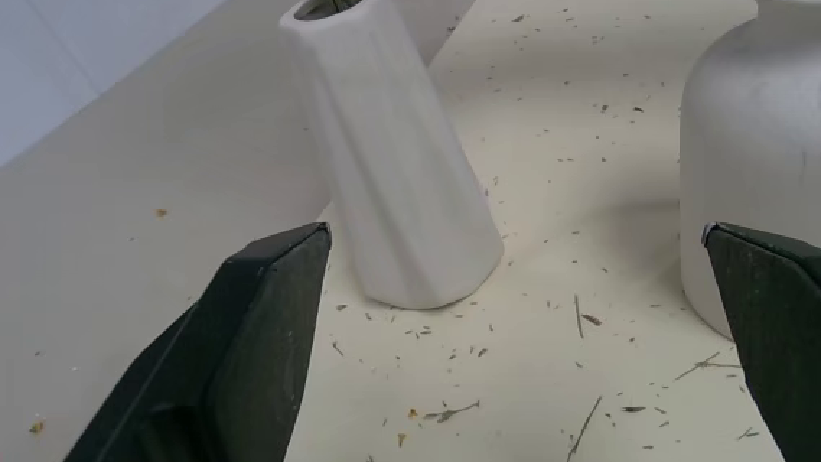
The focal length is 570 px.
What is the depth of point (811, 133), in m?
0.14
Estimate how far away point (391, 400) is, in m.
0.21
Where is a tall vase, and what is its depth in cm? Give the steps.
Pixel: (424, 244)
Edge pixels: (323, 169), (452, 127)
Size in pixels = sqrt((452 - 323)^2 + (169 - 127)^2) = 136 px
True size: about 5.1 cm
Distance from the camera = focal length * true size / size in pixels = 570 * 5.1 / 136 = 21.4 cm
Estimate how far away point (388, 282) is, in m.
0.23
